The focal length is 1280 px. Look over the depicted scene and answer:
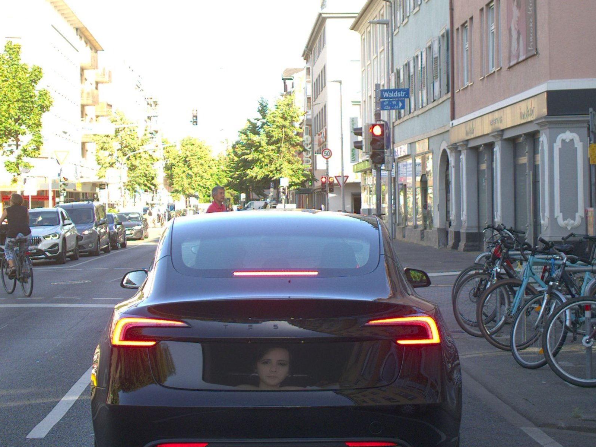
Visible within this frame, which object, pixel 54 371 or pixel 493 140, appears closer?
pixel 54 371

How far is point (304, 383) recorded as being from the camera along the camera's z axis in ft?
18.7

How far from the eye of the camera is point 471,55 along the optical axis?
39.0 m

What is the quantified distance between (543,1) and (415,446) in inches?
958

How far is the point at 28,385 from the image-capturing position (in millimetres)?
10691

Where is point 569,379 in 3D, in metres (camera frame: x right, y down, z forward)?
(2.13, 1.21, 10.08)

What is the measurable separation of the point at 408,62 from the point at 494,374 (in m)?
43.2

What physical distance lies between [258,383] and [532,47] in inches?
998

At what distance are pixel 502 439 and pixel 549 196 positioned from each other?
2261 cm

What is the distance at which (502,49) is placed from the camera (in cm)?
3425

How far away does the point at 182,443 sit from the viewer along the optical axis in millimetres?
5676

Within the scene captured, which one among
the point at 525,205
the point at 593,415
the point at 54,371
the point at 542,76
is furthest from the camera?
the point at 525,205

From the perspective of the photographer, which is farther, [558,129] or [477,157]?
[477,157]

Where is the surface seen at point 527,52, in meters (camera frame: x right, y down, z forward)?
(5.46, -4.05, 30.54)

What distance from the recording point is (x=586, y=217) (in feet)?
89.1

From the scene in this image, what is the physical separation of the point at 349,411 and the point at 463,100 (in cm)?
3492

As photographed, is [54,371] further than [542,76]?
No

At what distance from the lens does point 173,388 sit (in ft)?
18.7

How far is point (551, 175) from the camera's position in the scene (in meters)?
27.8

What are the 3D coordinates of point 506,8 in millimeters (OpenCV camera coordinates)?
(5356, -5493, 32879)

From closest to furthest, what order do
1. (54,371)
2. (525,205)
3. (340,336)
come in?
1. (340,336)
2. (54,371)
3. (525,205)

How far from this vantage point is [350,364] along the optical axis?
19.0 feet

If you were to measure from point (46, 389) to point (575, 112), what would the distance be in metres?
18.9
